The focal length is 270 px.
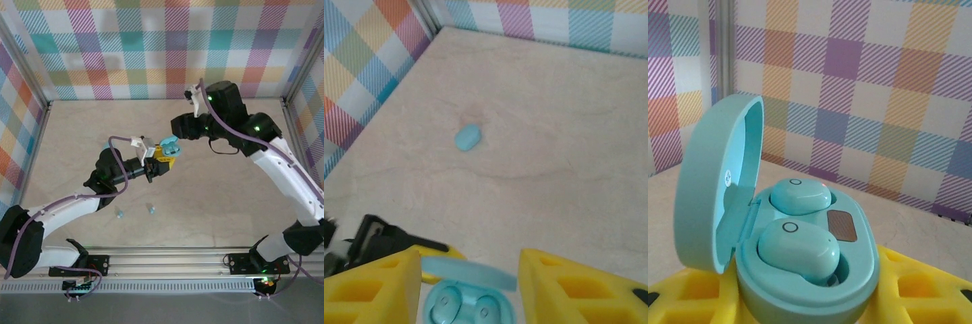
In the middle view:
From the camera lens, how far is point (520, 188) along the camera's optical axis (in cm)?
49.0

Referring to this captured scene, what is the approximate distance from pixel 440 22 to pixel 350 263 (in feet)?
2.61

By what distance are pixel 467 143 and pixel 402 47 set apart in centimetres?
43.4

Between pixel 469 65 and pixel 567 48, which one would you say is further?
pixel 469 65

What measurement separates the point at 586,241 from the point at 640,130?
0.702 feet

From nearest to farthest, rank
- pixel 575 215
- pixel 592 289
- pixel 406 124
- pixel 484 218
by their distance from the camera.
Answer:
pixel 592 289, pixel 575 215, pixel 484 218, pixel 406 124

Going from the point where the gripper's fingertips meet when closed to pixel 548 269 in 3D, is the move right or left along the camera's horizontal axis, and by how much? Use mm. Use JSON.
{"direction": "right", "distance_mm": 23}

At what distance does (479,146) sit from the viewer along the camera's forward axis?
557 mm

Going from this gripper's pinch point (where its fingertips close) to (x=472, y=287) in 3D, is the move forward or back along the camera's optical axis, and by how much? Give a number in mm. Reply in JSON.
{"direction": "forward", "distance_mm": 70}

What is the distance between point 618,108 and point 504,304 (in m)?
0.46

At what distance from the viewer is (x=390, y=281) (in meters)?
0.07

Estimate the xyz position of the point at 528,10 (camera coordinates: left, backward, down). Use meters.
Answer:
(-0.093, -0.598, -0.338)

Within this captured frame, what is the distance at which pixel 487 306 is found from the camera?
0.507 feet

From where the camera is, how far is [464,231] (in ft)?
1.59

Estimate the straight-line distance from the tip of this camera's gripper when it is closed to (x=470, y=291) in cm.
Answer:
8.2

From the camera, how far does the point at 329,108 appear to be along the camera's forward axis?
655mm

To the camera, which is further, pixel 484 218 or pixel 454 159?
pixel 454 159

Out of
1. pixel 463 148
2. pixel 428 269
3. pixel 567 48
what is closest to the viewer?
pixel 428 269

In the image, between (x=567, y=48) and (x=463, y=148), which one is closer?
(x=463, y=148)

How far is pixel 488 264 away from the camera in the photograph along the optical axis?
447 mm

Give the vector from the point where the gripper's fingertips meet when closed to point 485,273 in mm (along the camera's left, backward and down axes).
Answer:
(-6, -45, 23)

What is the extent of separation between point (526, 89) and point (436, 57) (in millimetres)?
300

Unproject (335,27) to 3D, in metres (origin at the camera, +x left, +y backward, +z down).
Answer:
(0.356, -0.598, -0.320)

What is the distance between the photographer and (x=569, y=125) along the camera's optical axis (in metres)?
0.52

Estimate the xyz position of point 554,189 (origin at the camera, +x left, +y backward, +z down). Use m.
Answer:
(-0.118, -0.471, 0.049)

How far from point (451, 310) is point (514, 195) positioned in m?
0.34

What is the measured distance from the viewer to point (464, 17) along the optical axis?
2.373 feet
